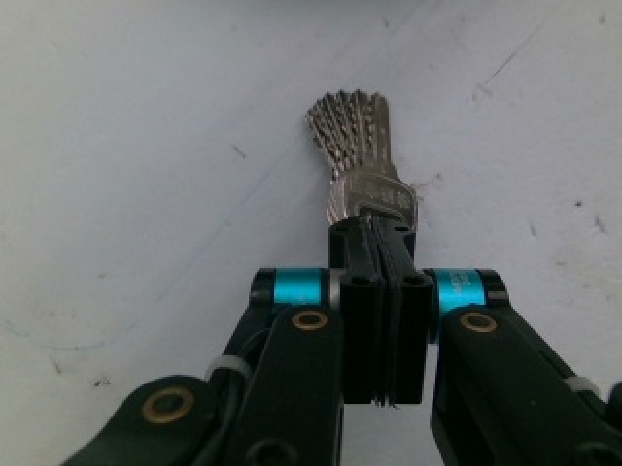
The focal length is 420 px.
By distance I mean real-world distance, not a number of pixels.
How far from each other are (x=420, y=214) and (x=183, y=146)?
0.263 ft

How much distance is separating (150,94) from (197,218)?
4.6 centimetres

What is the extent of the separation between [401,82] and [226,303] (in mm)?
91

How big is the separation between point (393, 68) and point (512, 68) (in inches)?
1.53

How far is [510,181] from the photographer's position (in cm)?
13.1

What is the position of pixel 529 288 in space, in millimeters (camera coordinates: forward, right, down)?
(128, 68, 17)

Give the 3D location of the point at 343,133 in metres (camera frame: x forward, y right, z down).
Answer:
(0.118, 0.009, -0.028)

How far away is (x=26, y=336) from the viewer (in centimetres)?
13.7

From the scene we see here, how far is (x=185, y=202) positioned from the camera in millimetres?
138

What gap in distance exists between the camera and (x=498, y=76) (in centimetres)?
13.5

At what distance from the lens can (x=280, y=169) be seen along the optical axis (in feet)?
0.449

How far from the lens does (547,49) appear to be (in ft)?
0.443

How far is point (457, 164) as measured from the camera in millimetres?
133

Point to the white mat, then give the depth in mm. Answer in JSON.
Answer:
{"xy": [111, 146], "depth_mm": 142}

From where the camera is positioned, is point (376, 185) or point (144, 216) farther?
point (144, 216)

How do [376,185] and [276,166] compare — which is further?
[276,166]

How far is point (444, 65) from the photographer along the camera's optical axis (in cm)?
13.7
